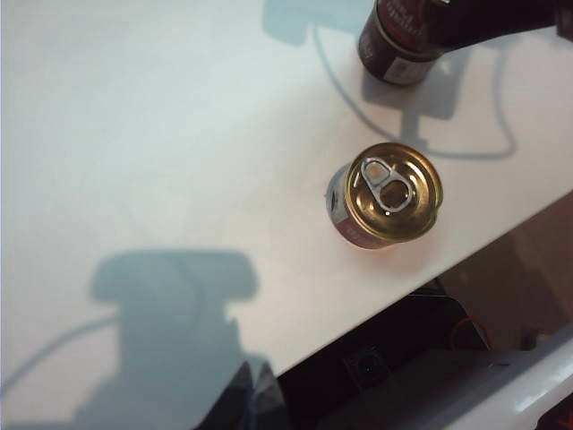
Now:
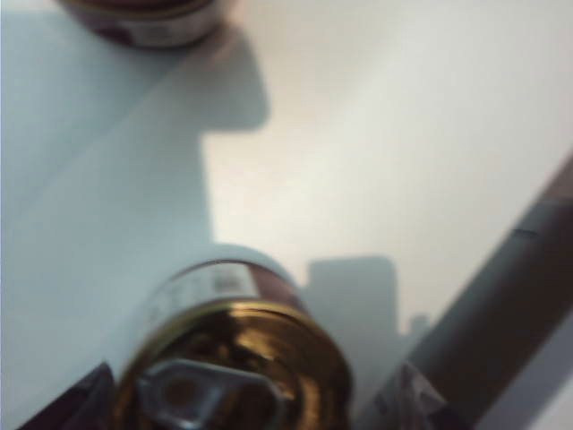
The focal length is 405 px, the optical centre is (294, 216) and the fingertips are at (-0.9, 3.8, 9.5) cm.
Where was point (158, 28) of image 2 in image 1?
[403, 66]
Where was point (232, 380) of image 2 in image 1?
[394, 176]
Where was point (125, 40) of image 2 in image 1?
[380, 76]
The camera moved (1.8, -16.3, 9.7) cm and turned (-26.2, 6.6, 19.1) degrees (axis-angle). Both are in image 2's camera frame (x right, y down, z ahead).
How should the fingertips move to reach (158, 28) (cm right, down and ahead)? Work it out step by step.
In image 1: (403, 66)
Lens distortion: small
Corrected for the turn = (403, 66) rotated by (26.2, -6.6, -19.1) degrees = (273, -235)
Shift in y = -235 - 28 = -263 px
Pixels from centre = -235 - 216 = -451 px
Depth = (focal length * move down - pixels from centre * move ahead) / shift = (405 * (-16.3) - (-451) * 9.7) / (-263) = (-6601.5 - (-4374.7)) / (-263) = -2226.8 / (-263) = 8.5 cm
Right of the camera = (x - centre x) * depth / focal length = (158 - 294) * 8.5 / 405 = -2.9 cm
Down from the camera = (y - centre y) * depth / focal length = (28 - 216) * 8.5 / 405 = -3.9 cm
Offset = (right, down, depth) - fingertips = (-2.9, -3.9, 8.5) - (-0.9, 3.8, 9.5) = (-2.0, -7.7, -1.0) cm
Is that point where the fingertips would close? no
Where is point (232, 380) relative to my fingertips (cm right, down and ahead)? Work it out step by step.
In image 1: (394, 176)
Lens distortion: small
Corrected for the turn = (394, 176) rotated by (26.2, -6.6, -19.1) degrees = (304, -59)
Shift in y = -59 - 380 = -439 px
Pixels from centre = -59 - 216 = -275 px
Depth = (focal length * move down - pixels from centre * move ahead) / shift = (405 * (-16.3) - (-275) * 9.7) / (-439) = (-6601.5 - (-2667.5)) / (-439) = -3934 / (-439) = 9.0 cm
Right of the camera = (x - centre x) * depth / focal length = (232 - 294) * 9.0 / 405 = -1.4 cm
Down from the camera = (y - centre y) * depth / focal length = (380 - 216) * 9.0 / 405 = 3.6 cm
Offset = (right, down, depth) - fingertips = (-1.4, 3.6, 9.0) - (-0.9, 3.8, 9.5) = (-0.5, -0.2, -0.5) cm
Is that point where the fingertips would close? yes
